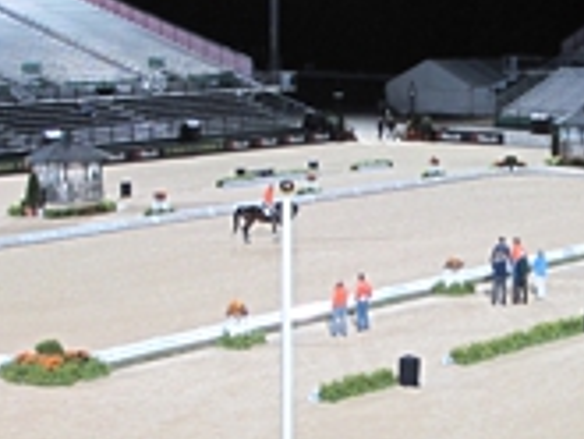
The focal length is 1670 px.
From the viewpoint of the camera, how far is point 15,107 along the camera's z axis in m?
67.4

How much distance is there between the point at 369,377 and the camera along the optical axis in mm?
25783

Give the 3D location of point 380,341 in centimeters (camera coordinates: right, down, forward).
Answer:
(158, 217, 2965)

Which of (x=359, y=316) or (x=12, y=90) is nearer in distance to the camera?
(x=359, y=316)

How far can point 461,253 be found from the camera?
40196mm

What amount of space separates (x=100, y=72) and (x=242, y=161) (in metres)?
11.4

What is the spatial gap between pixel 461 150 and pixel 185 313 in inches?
1548

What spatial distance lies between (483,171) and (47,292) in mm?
28500

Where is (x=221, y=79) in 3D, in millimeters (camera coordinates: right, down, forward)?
(-3221, -6473, 77648)

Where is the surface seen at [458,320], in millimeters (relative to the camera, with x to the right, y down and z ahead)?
(3168, 1918, 31598)

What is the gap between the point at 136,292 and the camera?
1381 inches

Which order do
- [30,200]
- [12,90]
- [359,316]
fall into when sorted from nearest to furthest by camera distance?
1. [359,316]
2. [30,200]
3. [12,90]

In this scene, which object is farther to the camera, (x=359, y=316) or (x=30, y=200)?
(x=30, y=200)

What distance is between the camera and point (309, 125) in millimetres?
74804

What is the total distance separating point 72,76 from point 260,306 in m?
41.3

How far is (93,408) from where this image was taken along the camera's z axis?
24.9 m

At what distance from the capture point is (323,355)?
28.4 m

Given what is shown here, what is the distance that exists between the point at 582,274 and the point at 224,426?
610 inches

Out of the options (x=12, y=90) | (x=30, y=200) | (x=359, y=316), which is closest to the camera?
(x=359, y=316)

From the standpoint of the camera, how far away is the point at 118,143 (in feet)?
220

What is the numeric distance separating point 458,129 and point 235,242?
3666cm

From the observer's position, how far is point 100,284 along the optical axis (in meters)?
36.1

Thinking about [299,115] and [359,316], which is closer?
[359,316]
